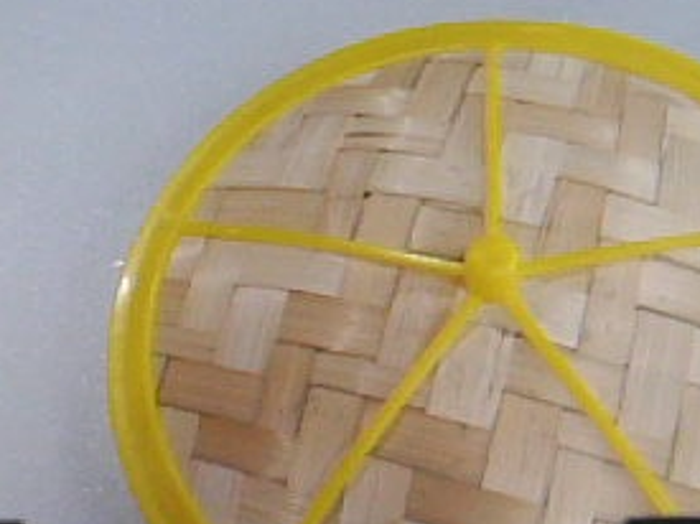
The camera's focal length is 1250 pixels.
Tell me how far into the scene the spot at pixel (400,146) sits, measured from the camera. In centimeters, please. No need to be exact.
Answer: about 37 centimeters
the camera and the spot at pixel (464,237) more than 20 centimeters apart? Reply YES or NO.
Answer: YES
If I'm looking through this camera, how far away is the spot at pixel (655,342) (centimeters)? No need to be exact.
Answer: about 33 centimeters
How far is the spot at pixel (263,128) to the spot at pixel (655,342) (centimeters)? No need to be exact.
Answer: about 14 centimeters
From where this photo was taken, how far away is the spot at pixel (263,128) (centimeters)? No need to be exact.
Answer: about 39 centimeters
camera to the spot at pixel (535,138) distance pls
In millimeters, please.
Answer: about 370 millimeters
